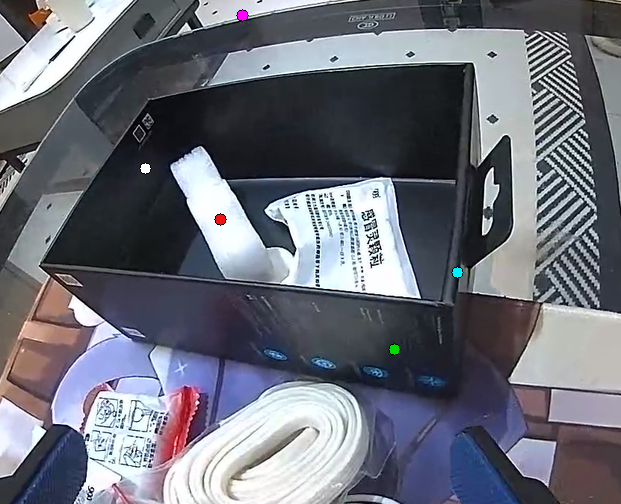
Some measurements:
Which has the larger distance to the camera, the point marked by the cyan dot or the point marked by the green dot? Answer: The point marked by the green dot
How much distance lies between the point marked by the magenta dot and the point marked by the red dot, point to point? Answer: 57.5in
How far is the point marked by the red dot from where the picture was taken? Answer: 8.1in
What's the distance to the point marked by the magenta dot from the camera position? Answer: 55.7in
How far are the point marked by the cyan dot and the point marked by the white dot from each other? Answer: 7.2in
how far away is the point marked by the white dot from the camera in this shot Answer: 9.3in
